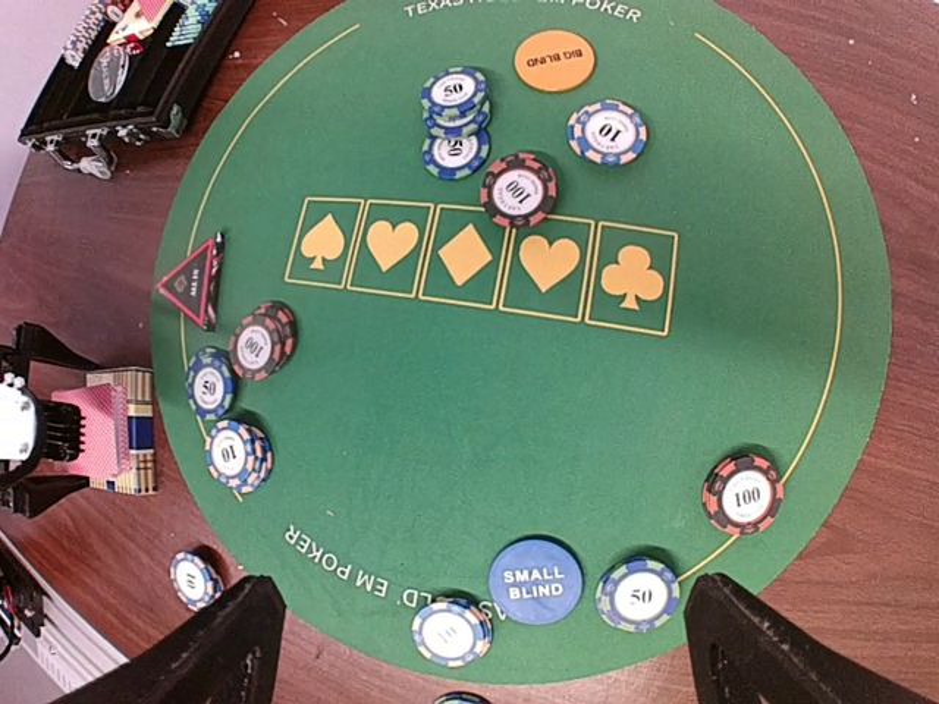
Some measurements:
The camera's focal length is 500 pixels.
Prompt: What's the depth to the orange disc at [555, 60]?
Response: The camera is separated from the orange disc at [555, 60] by 268 millimetres.

Prompt: Which horizontal and vertical shift centers the end effector on the red triangle marker at [191, 279]?
Response: In the wrist camera view, aligning the jaws with the red triangle marker at [191, 279] takes a move of 196 millimetres left and 11 millimetres up.

Prompt: How far must the fingertips go to be at the blue disc at [534, 580]?
Response: Distance from the fingertips to the blue disc at [534, 580]: 160 millimetres.

Prompt: Which side would I find the orange disc at [555, 60] on relative to my fingers, left or right?
Response: To reach the orange disc at [555, 60], the hand has to go right.

Prompt: Is the red triangle marker at [191, 279] beyond where the jaws end up after a 500 millimetres advance along their pointing direction?
Response: no

